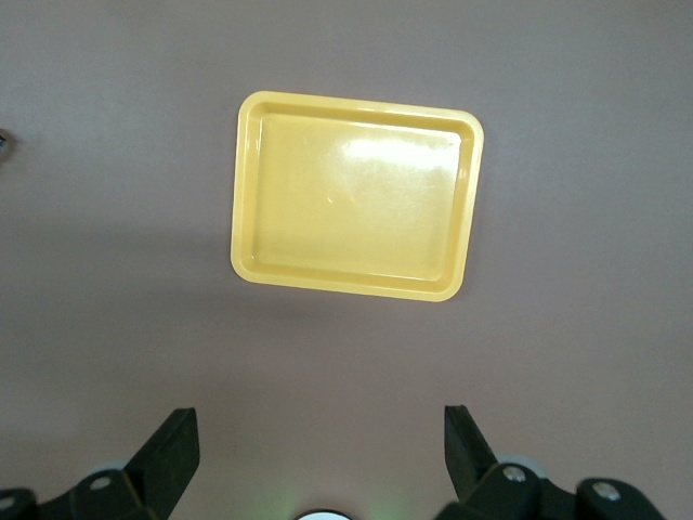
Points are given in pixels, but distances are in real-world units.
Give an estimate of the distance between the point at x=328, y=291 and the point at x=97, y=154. 39.3 centimetres
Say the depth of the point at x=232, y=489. 69.3 centimetres
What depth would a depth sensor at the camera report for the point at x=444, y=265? 61.4 centimetres
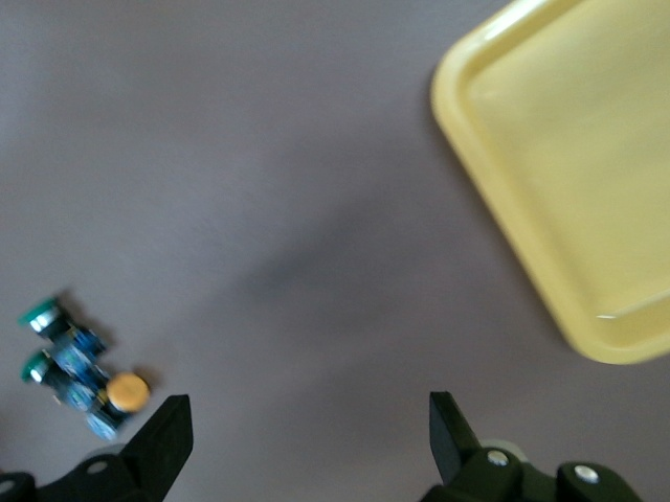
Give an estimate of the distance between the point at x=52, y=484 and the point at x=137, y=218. 29.3 centimetres
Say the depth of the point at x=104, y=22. 30.7 centimetres
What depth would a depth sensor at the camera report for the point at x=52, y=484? 10.6 centimetres
